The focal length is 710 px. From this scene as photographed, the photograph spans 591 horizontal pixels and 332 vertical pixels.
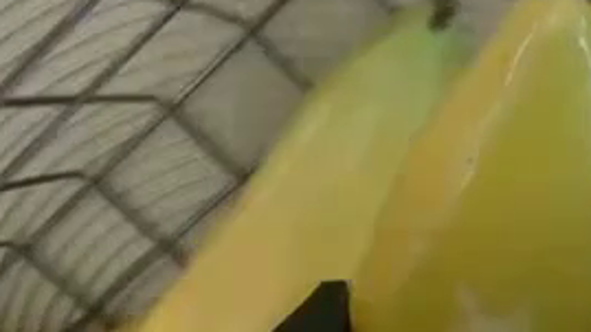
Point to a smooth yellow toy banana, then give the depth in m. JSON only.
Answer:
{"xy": [495, 271], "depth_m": 0.083}

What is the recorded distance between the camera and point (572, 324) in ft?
0.27

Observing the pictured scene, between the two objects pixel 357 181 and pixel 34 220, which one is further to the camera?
pixel 34 220

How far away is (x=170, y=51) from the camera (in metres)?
0.18

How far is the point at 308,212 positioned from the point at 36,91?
8.1 cm

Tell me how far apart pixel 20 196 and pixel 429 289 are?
0.14 metres

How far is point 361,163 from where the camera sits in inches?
5.86

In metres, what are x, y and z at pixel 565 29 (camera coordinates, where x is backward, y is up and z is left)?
(-0.080, 0.016, -0.031)

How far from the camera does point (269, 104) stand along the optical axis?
0.18 metres

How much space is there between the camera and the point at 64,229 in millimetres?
196

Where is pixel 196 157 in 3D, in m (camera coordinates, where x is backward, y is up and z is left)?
(-0.188, 0.002, 0.025)

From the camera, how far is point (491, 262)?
3.25 inches

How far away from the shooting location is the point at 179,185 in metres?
0.19

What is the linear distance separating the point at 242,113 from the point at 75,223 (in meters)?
0.05

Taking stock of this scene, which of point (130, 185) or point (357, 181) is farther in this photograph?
point (130, 185)

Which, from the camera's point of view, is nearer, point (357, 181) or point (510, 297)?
point (510, 297)

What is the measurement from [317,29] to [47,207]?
85mm

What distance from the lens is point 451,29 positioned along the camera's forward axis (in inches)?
6.46
